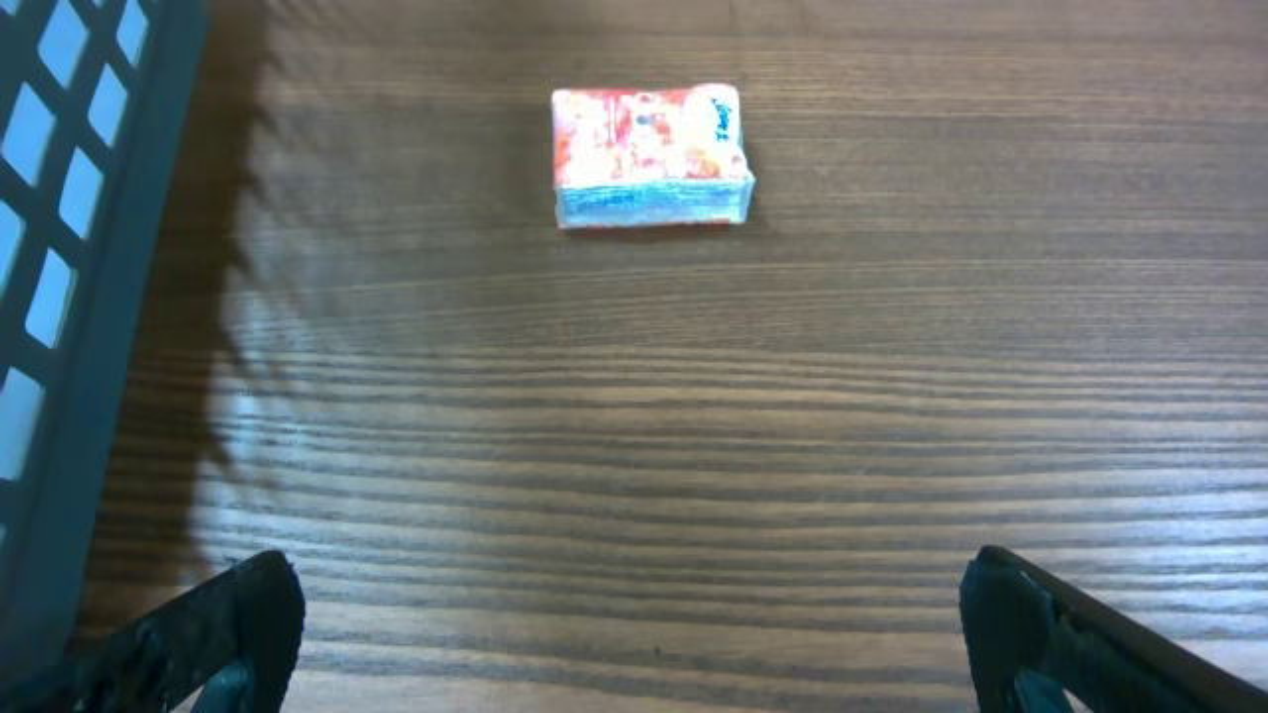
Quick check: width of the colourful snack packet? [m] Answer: The breadth of the colourful snack packet is about 0.069m.
